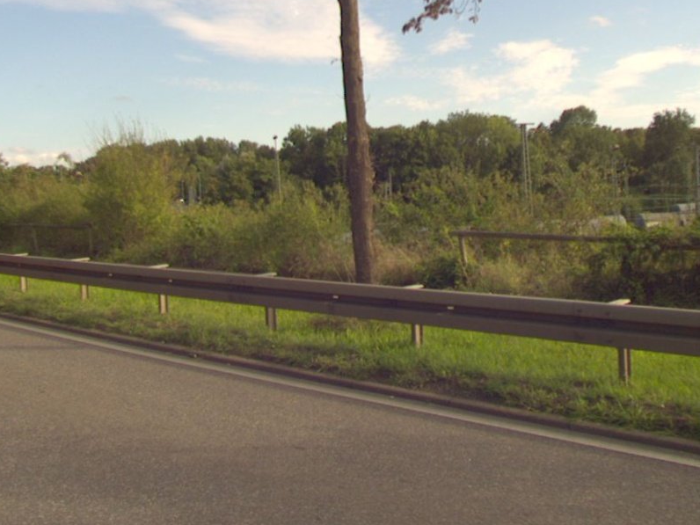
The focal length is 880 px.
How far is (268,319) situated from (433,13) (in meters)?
3.90

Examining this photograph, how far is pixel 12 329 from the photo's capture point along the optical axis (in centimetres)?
1104

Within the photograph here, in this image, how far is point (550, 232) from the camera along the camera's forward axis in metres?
13.7

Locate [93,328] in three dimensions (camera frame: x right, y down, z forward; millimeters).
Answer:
(-3010, 740, 10405)

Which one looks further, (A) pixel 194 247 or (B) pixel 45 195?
(B) pixel 45 195

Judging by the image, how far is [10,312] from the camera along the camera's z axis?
1214cm

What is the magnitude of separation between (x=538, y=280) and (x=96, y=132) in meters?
10.9

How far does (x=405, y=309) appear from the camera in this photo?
7506mm

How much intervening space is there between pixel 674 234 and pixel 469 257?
2905 mm

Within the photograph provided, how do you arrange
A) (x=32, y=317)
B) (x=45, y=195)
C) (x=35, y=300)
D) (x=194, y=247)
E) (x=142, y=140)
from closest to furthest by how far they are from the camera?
(x=32, y=317), (x=35, y=300), (x=194, y=247), (x=142, y=140), (x=45, y=195)

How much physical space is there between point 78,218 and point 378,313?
1390cm

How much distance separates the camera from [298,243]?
15.5 m

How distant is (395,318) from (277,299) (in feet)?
5.15

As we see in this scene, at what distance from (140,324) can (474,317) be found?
469 centimetres

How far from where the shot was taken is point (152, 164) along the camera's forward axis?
18.2 m

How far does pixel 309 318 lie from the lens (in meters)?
9.69

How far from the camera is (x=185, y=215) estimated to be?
18.8 metres

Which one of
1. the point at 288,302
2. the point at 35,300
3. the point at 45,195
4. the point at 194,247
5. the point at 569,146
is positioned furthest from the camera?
the point at 45,195

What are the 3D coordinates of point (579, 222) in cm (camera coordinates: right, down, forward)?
(344, -60, 1313)

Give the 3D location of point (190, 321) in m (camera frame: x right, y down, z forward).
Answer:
(-1.79, 0.63, 9.91)

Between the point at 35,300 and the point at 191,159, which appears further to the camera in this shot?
the point at 191,159

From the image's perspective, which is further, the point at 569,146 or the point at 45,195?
the point at 45,195

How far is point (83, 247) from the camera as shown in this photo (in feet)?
64.1
